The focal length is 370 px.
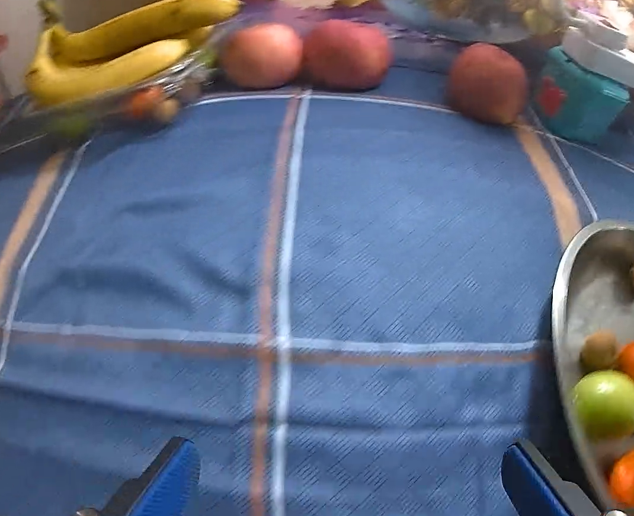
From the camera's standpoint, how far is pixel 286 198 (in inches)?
9.20

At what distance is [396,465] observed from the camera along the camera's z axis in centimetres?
14.8

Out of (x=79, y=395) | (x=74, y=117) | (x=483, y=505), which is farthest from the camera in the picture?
(x=74, y=117)

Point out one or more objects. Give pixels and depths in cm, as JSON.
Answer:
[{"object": "dish", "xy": [564, 284], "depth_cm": 17.0}]

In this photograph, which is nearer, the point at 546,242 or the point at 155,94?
the point at 546,242

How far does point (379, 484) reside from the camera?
143 millimetres

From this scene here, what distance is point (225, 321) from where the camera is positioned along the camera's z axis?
188 mm

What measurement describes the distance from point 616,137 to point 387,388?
44.7 centimetres

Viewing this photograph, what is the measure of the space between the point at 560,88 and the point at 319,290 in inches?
12.71

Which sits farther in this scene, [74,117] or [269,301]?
[74,117]

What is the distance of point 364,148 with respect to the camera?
0.262 metres

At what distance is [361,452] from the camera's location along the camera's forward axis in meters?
0.152

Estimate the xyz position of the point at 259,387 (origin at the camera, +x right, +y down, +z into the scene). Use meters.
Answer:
(-0.029, 0.062, 0.169)

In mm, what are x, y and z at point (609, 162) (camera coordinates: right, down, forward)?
(308, -124, 295)

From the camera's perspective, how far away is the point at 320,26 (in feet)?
0.942

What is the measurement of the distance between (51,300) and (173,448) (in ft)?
0.568

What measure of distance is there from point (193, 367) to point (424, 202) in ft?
0.572

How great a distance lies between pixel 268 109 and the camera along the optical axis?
290 millimetres
